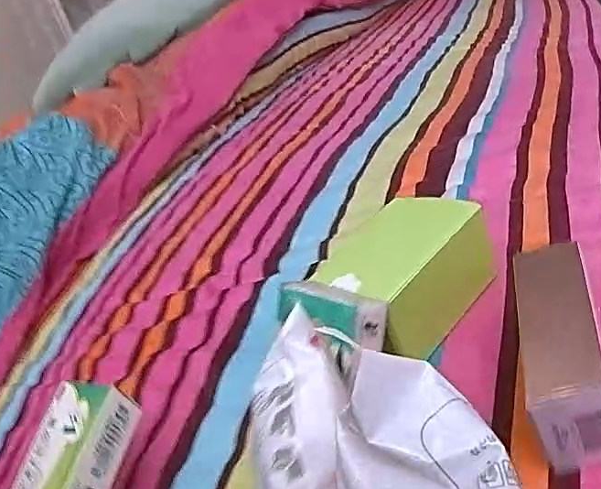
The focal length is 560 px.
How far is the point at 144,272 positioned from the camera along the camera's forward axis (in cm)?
52.1

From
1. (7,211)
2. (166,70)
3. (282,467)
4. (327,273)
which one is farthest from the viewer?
(166,70)

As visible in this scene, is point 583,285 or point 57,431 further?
point 57,431

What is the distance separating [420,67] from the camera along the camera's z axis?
716mm

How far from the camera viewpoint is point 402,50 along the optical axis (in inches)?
33.20

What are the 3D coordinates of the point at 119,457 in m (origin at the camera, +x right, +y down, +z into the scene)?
(-0.092, 0.094, 0.247)

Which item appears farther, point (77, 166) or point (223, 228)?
point (77, 166)

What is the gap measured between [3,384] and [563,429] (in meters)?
0.522

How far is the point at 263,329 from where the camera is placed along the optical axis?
35.5 centimetres

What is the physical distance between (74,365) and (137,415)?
8.38 inches

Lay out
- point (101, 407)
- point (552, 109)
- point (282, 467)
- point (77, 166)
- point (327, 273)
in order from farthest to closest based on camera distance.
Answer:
1. point (77, 166)
2. point (552, 109)
3. point (327, 273)
4. point (101, 407)
5. point (282, 467)

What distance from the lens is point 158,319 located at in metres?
0.433

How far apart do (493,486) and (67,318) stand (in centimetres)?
53.5

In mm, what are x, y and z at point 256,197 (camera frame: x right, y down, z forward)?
(-43, -46, 539)

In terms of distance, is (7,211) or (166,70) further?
(166,70)

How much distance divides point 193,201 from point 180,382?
0.300m

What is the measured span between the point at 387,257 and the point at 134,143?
54.4 cm

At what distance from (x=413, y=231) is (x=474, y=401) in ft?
0.305

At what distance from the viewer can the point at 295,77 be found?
0.948 metres

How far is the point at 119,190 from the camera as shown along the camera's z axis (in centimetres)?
68.6

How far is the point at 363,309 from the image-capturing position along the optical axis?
0.752ft

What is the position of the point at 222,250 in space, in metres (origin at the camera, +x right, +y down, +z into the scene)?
(-0.066, 0.003, 0.479)

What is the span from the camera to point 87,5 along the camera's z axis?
307.7 cm
